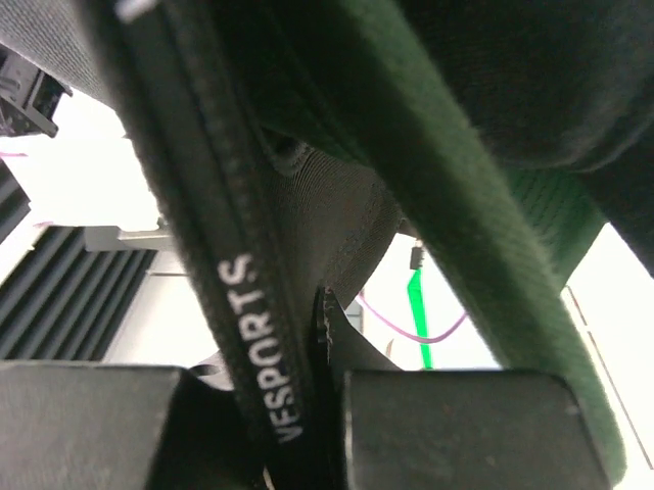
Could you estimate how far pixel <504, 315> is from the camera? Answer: 0.078 m
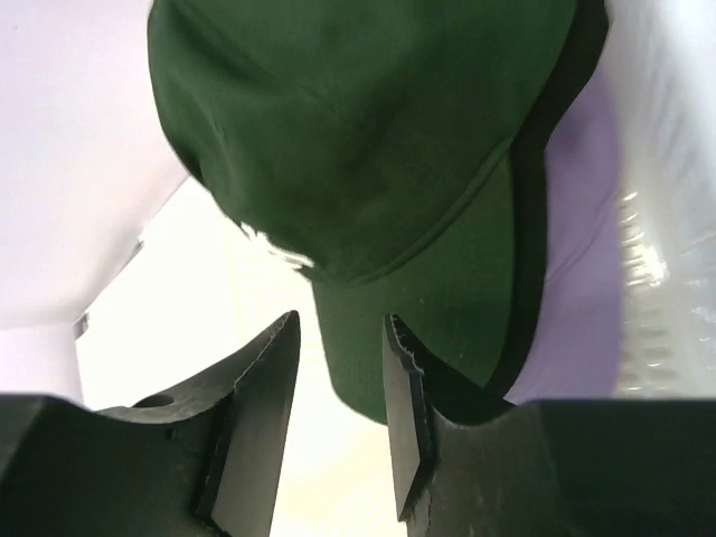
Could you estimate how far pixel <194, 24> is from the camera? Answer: 0.137 m
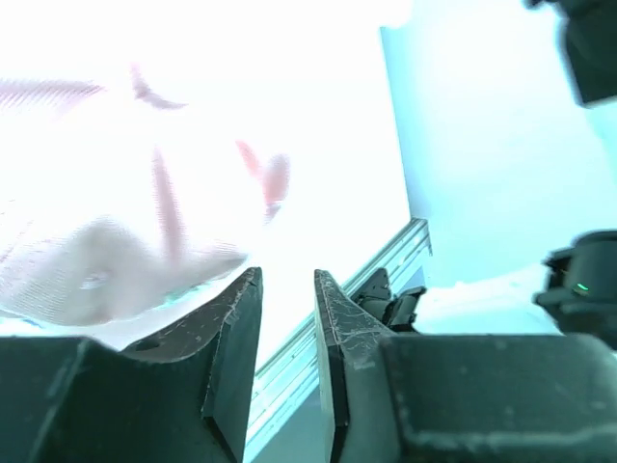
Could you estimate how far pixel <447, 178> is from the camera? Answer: 0.754 m
